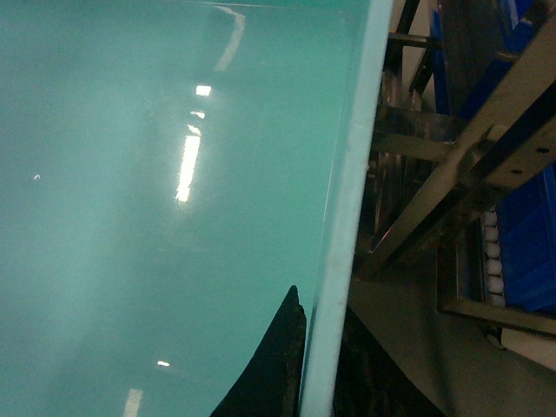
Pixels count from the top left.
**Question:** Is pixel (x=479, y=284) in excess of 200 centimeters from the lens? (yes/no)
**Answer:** No

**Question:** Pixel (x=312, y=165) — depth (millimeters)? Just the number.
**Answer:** 161

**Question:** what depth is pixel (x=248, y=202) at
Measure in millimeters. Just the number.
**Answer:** 159

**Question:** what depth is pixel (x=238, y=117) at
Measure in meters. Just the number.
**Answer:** 0.166

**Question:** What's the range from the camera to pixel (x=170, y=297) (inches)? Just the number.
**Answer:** 6.1

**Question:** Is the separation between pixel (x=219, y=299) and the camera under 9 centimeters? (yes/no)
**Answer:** No

